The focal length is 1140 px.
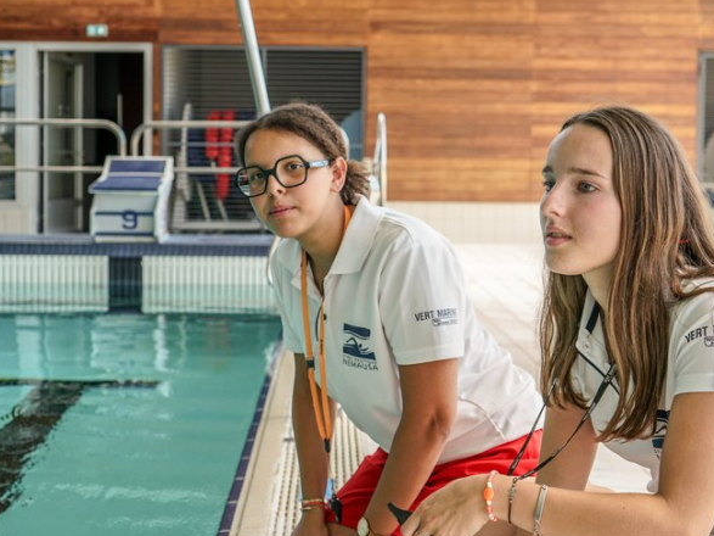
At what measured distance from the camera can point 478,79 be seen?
476 inches

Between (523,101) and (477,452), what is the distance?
10.4 metres

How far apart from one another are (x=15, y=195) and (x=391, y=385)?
1076 centimetres

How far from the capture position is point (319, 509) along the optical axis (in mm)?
2065

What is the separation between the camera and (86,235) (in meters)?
8.86

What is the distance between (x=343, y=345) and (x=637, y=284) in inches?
29.4

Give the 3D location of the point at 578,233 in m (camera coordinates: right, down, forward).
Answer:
(0.27, -0.04, 1.37)

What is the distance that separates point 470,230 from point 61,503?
29.2 feet

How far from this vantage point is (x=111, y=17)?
38.9ft

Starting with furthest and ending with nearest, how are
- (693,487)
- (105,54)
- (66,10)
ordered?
(105,54) → (66,10) → (693,487)

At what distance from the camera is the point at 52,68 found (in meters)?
12.2

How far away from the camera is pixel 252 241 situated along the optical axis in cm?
847

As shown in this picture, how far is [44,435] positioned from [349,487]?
2574mm

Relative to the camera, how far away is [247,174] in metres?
2.03

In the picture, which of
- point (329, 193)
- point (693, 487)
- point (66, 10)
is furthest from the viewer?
point (66, 10)

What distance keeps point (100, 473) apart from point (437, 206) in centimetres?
853

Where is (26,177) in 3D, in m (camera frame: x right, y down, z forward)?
(-3.46, -0.95, 11.99)

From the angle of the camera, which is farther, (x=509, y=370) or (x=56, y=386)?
(x=56, y=386)

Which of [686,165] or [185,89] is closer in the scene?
[686,165]

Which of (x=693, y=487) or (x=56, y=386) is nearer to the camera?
(x=693, y=487)

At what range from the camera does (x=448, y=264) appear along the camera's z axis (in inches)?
76.9

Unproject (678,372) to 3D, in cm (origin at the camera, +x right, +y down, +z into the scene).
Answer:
(38, 12, 132)

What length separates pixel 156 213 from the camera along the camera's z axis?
8.23 metres
